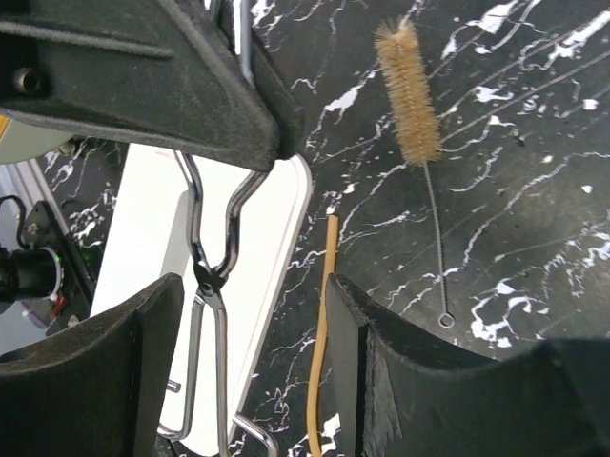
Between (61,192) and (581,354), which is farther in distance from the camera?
(61,192)

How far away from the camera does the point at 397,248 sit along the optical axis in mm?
301

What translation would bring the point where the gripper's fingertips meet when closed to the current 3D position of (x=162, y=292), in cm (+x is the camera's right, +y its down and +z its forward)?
(-2.2, -0.1, -3.2)

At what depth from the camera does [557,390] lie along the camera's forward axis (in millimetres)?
36

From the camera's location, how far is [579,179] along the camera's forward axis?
251 millimetres

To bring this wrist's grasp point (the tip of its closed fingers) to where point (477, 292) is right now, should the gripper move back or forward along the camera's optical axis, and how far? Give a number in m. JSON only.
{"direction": "forward", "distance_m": 0.128}

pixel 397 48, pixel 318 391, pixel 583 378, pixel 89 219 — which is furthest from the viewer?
pixel 89 219

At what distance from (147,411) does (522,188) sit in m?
0.25

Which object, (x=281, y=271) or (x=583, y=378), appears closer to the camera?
(x=583, y=378)

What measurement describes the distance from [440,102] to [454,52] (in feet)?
0.11

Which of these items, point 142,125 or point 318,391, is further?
point 318,391

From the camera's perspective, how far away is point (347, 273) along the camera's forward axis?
0.32 meters

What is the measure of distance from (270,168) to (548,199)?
217 millimetres

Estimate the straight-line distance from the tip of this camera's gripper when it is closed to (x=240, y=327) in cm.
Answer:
22.2

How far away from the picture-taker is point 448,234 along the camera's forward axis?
0.28m

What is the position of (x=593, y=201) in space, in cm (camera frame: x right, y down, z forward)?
(16.4, -1.5, 24.8)

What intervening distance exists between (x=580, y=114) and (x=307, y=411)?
27.5cm

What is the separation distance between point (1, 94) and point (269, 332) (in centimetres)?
28.1

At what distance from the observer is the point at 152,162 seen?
40.0cm

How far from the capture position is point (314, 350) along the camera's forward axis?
1.086 ft

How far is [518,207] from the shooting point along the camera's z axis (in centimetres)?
26.5

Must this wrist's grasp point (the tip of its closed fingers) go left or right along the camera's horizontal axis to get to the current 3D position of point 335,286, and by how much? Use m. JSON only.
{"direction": "right", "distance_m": 0.028}

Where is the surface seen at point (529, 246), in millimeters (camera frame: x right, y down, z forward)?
(137, 11, 262)

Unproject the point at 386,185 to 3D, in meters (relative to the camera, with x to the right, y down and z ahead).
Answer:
(0.058, -0.031, 0.305)

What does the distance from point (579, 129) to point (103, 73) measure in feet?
0.85

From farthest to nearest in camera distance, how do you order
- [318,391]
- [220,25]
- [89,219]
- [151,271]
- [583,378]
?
1. [89,219]
2. [151,271]
3. [318,391]
4. [220,25]
5. [583,378]

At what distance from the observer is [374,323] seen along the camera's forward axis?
94mm
